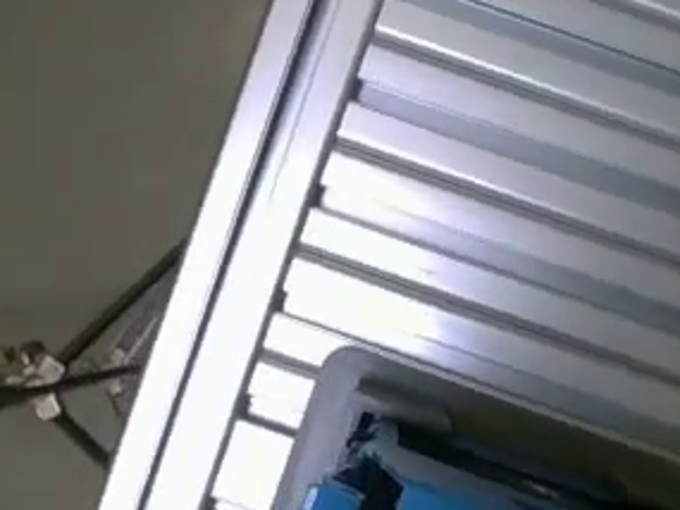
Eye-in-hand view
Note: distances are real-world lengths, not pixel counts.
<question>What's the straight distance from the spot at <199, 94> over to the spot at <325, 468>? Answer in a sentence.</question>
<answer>The vector from the spot at <199, 94> to the spot at <325, 468> has a length of 89.3 centimetres.</answer>
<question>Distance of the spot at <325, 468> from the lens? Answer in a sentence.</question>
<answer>Seen from the camera, the spot at <325, 468> lies at a depth of 32.1 centimetres.</answer>
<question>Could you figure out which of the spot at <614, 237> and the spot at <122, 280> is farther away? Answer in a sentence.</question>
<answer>Between the spot at <614, 237> and the spot at <122, 280>, the object deeper in the scene is the spot at <122, 280>.</answer>
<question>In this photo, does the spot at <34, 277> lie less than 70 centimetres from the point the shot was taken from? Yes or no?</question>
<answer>No.</answer>
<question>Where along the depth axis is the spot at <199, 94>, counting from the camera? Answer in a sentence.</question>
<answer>The spot at <199, 94> has a depth from the camera of 115.8 centimetres.</answer>
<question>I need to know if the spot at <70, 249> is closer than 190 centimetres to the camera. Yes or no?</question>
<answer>Yes.</answer>
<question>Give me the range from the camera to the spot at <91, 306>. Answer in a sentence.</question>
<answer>From the lens, the spot at <91, 306> is about 114.9 centimetres away.</answer>
